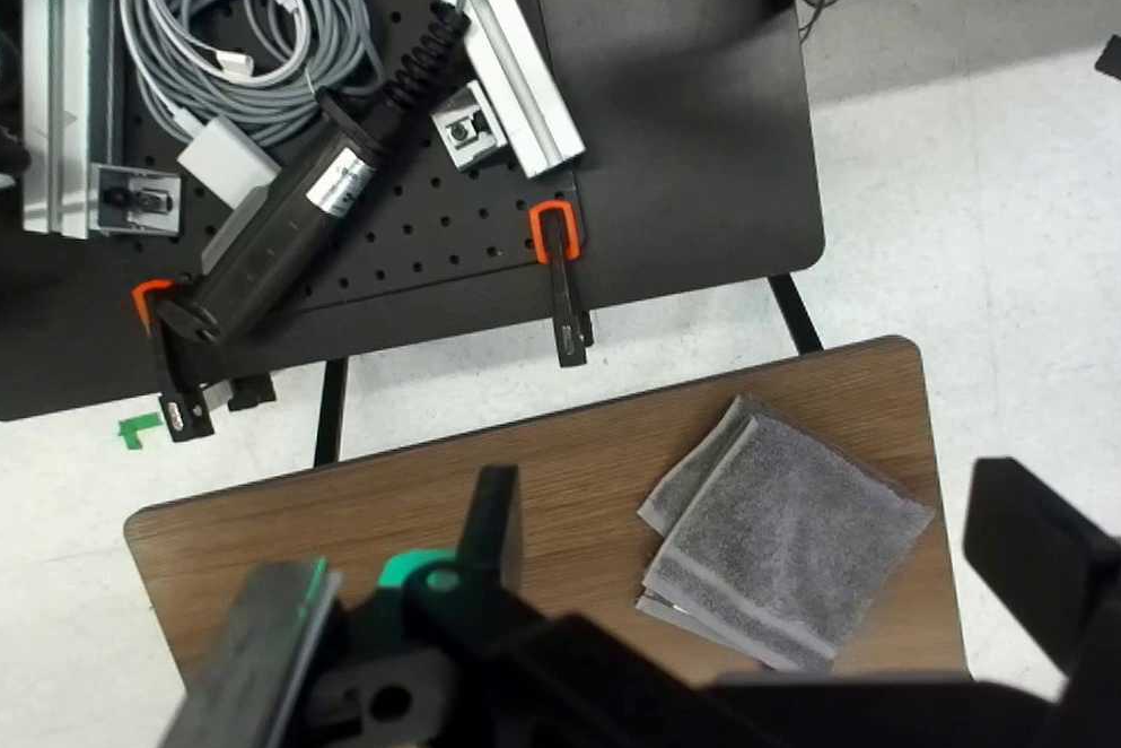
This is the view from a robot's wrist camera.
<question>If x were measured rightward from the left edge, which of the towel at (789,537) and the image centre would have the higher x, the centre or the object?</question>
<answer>The object</answer>
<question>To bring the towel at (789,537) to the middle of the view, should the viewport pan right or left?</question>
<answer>Right</answer>
